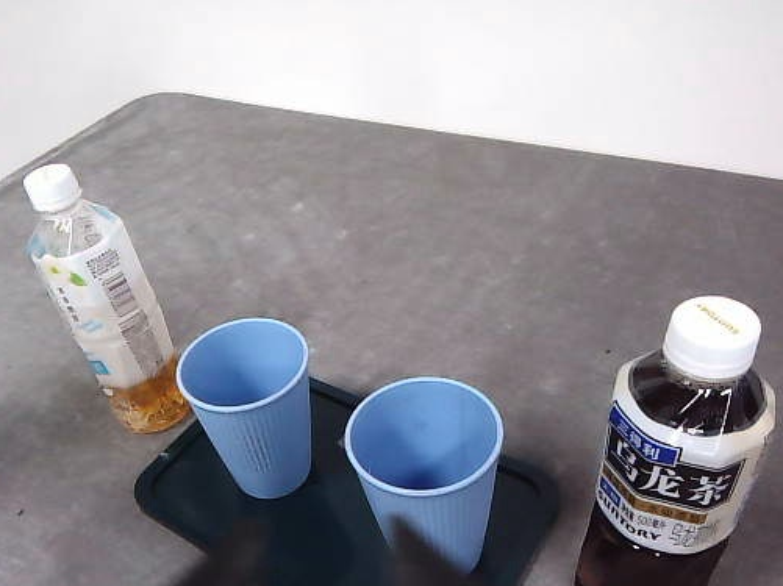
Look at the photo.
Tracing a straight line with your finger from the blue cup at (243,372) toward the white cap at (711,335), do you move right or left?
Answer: right
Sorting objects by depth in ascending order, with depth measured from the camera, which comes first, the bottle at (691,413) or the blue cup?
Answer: the bottle
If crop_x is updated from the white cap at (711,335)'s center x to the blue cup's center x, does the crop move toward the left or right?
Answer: left
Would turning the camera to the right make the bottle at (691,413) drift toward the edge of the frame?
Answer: no
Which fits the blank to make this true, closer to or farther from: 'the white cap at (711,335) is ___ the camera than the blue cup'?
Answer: closer to
